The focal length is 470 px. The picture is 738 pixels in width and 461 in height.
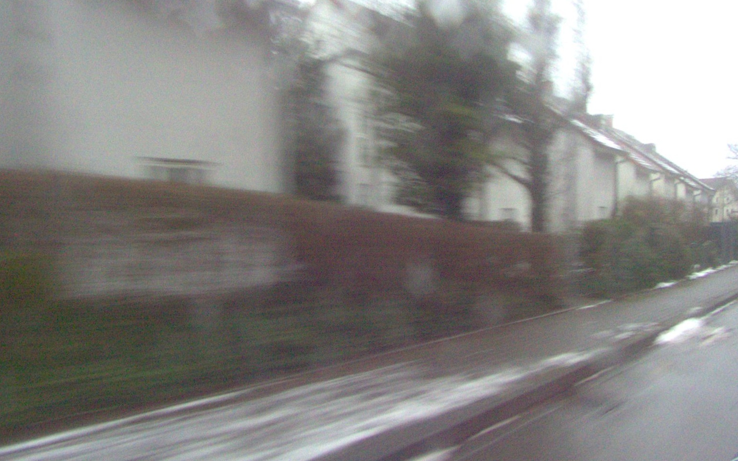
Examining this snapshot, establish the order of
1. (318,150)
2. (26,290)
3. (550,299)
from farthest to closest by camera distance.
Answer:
(318,150) > (550,299) > (26,290)

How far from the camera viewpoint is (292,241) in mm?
4462

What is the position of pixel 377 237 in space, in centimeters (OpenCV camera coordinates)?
(9, 7, 511)

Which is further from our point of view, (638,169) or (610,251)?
(638,169)

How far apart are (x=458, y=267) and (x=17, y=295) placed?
4875 millimetres

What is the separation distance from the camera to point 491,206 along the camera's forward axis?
14.2 meters

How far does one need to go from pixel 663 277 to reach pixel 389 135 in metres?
8.53

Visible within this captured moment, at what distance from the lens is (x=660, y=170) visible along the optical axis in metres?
26.8

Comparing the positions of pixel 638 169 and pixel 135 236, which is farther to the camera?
pixel 638 169

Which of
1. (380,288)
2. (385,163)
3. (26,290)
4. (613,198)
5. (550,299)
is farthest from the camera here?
(613,198)

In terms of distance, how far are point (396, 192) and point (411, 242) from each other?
2780 millimetres

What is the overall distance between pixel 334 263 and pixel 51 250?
98.3 inches

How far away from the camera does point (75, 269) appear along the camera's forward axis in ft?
10.9

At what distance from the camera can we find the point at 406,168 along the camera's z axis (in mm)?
9048

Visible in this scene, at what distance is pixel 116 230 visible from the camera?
138 inches

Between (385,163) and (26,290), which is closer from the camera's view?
(26,290)

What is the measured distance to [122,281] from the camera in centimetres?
363

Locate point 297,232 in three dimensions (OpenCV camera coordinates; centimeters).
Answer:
(-73, 2, 481)

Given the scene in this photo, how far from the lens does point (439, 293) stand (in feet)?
19.4

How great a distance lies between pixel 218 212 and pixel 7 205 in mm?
1465

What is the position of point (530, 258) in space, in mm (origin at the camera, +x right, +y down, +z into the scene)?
(2630, 443, 7724)

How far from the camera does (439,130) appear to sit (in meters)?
8.04

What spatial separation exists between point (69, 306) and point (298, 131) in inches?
489
